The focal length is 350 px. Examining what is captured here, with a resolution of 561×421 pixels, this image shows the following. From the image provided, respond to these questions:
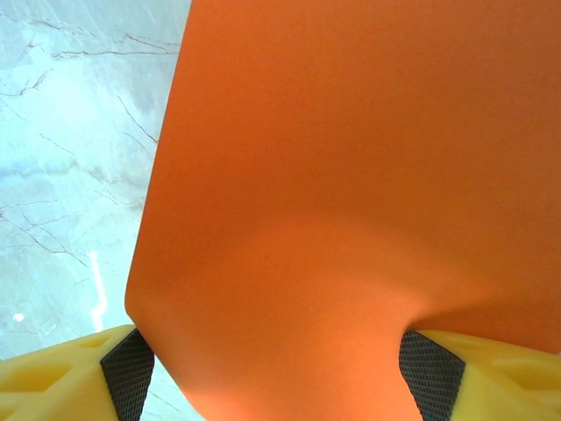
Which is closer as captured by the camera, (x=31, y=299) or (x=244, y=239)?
(x=244, y=239)

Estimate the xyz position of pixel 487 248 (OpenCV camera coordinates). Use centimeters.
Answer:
(4.3, 0.7, 6.9)

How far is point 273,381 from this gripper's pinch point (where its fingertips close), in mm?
12

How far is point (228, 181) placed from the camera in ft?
0.242

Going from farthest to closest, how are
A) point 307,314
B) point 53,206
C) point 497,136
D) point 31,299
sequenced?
point 31,299, point 53,206, point 307,314, point 497,136

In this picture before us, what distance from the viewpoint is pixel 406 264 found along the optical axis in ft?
0.252

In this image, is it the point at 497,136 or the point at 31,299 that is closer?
the point at 497,136

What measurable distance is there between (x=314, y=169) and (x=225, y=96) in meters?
0.023

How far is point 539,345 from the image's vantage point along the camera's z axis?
0.236 feet

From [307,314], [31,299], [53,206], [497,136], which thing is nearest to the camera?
[497,136]

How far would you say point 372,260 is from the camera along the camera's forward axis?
3.07 inches

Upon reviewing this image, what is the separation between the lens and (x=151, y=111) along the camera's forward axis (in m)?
0.093

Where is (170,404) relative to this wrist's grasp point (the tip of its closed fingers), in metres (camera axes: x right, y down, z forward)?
(-0.052, 0.057, 0.071)

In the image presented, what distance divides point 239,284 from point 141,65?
6.1cm

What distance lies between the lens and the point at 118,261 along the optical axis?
131mm

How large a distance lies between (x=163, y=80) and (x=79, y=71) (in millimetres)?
31

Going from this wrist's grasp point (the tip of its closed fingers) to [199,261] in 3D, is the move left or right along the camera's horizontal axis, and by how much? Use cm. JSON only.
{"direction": "left", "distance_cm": 2.0}

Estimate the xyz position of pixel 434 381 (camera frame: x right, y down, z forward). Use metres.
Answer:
(0.038, 0.041, 0.082)

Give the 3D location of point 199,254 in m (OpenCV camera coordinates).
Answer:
(-0.018, 0.010, 0.080)

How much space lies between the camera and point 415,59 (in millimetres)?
61

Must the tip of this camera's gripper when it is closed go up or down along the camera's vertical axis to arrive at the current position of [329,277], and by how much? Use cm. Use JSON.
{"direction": "up", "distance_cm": 2.0}

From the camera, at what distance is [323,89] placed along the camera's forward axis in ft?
0.217

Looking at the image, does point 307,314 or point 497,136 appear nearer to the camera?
point 497,136

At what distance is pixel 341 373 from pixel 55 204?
0.392 ft

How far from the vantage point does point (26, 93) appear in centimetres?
11.1

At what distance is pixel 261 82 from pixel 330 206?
1.14 inches

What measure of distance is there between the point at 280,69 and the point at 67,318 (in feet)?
0.555
